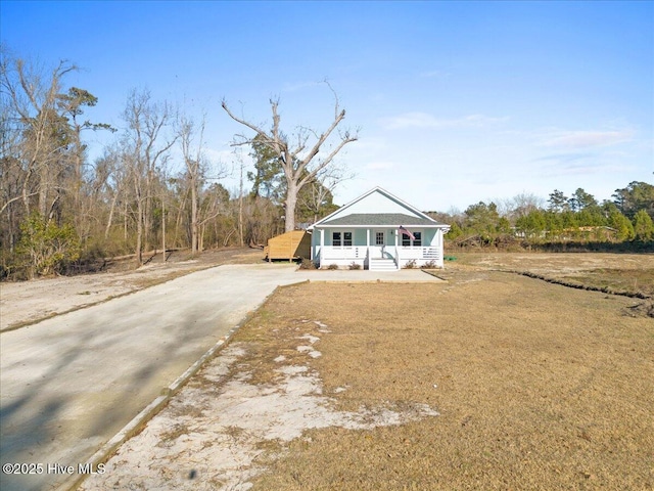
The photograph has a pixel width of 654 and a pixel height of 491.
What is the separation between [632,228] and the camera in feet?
131

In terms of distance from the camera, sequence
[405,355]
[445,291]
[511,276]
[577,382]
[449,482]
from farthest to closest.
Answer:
1. [511,276]
2. [445,291]
3. [405,355]
4. [577,382]
5. [449,482]

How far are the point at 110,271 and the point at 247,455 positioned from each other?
24761 millimetres

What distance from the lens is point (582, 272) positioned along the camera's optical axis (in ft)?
70.4

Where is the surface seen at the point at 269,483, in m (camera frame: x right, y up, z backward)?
(-0.42, -1.72, -3.35)

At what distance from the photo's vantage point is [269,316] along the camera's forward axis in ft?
33.9

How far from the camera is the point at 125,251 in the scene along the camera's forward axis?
1287 inches

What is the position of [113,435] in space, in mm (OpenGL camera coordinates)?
(-1985, -1766, -4305)

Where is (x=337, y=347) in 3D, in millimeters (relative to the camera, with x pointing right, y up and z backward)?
(173, -1643, -7469)

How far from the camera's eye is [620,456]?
367 centimetres

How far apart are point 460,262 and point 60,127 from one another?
2729 cm

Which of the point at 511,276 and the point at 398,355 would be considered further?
the point at 511,276

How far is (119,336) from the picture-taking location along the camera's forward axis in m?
8.70

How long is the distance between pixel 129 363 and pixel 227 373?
1742mm

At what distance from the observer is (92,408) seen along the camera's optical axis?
16.6 feet

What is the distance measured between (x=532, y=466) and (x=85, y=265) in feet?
89.6

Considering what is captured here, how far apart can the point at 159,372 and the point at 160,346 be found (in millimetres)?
1631

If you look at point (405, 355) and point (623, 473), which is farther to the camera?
point (405, 355)

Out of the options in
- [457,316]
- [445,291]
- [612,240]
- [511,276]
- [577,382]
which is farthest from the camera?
[612,240]

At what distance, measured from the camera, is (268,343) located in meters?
7.83

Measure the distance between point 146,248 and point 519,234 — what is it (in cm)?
3180

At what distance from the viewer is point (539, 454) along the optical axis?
3.72 m

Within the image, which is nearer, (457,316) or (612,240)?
(457,316)
